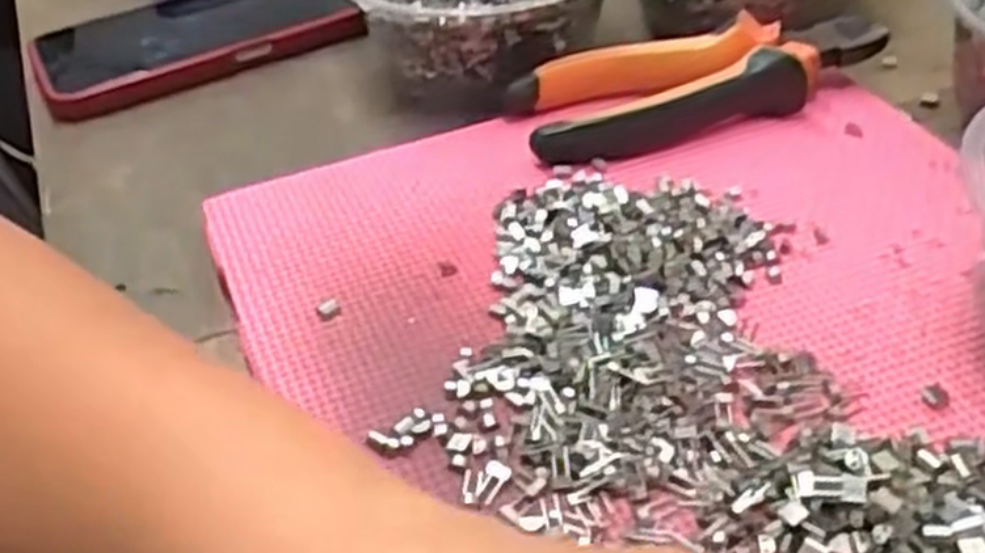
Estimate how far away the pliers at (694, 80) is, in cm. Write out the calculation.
Edges: (516, 117), (882, 26)
Physical span across the view ~ 15.1 cm
Span in pixels = sqrt((882 - 516)**2 + (117 - 26)**2) = 377 px
Focal length ~ 1050 px
Depth = focal length * physical span / span in pixels = 1050 * 15.1 / 377 = 42.1 cm
